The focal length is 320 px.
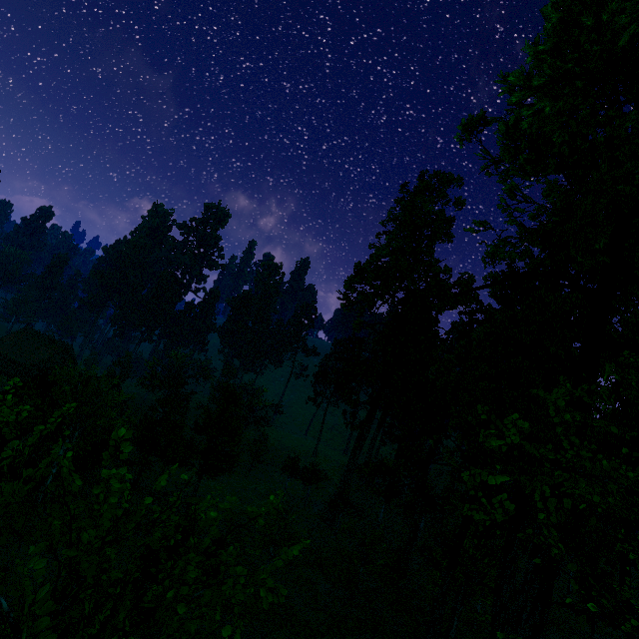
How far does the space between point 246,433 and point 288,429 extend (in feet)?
42.8

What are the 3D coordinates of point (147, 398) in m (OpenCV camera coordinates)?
(-37.57, 17.31, 69.69)

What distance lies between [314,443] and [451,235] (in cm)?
4998

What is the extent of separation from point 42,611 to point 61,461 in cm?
185

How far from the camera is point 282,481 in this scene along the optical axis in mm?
47906

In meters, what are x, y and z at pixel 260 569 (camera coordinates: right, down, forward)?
(-0.90, 3.79, 4.84)

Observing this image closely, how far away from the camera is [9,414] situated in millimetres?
4508

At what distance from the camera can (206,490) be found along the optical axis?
35.8m

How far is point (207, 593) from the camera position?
4375 millimetres

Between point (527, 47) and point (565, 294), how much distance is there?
50.8 feet

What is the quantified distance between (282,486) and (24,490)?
46486 mm

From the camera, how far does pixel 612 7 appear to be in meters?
6.38

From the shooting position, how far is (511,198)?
1155 centimetres

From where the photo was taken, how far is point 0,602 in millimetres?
2443

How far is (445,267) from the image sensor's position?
1693 inches

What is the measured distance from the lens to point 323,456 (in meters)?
60.8

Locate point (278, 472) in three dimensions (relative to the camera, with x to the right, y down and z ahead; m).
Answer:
(-6.78, 25.09, 52.31)
